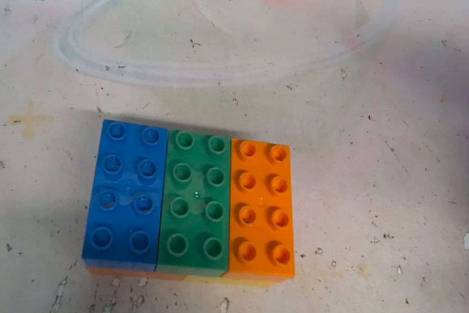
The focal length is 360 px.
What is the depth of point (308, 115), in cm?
24.6
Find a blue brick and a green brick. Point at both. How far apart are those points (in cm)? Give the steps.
Blue brick: pixel (125, 207), depth ≈ 16.3 cm
Green brick: pixel (196, 187), depth ≈ 17.2 cm
Gap in the image plane ≈ 3.3 cm
Depth gap = 17.2 − 16.3 = 0.9 cm
Straight-line distance = √(gap in the image plane² + depth gap²) = √(3.3² + 0.9²) = 3.4 cm
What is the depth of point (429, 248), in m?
0.23
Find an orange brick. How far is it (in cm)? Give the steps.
Pixel: (260, 162)
Edge pixels: (258, 280), (267, 143)
Span in the image = √((267 − 258)² + (280 − 143)²) = 137 px
Actual span ≈ 6.5 cm
Depth = focal length × actual span / span in the image = 360 × 6.5 / 137 = 17.1 cm
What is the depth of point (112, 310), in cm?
18.2
